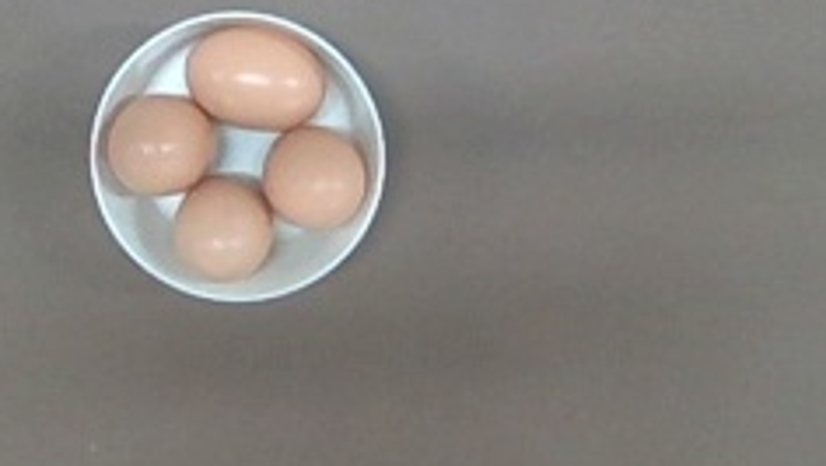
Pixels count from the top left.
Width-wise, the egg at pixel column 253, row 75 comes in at 55 mm.
